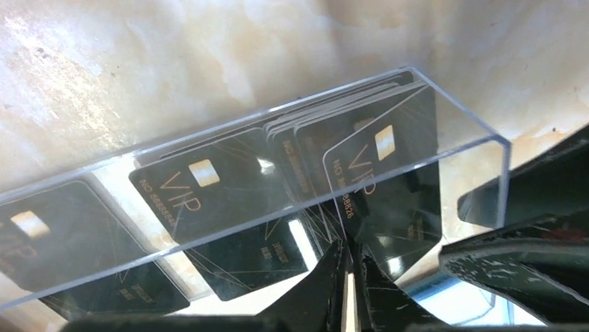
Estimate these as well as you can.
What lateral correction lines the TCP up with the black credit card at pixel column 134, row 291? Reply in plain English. I need to move sideways to line up with the black credit card at pixel column 134, row 291, and the move is 101 mm to the left.
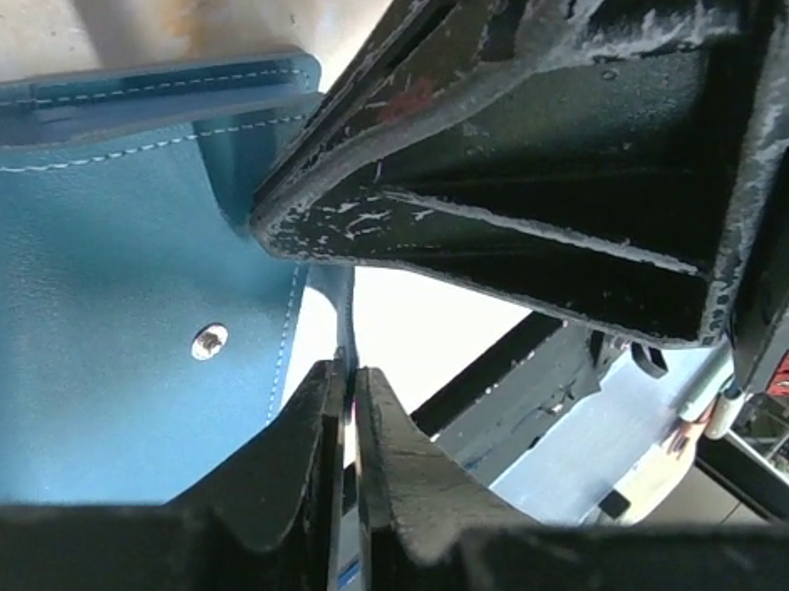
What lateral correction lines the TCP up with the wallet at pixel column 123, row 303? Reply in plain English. I need to move sideways to line up with the wallet at pixel column 123, row 303, and the move is 40 mm to the left.
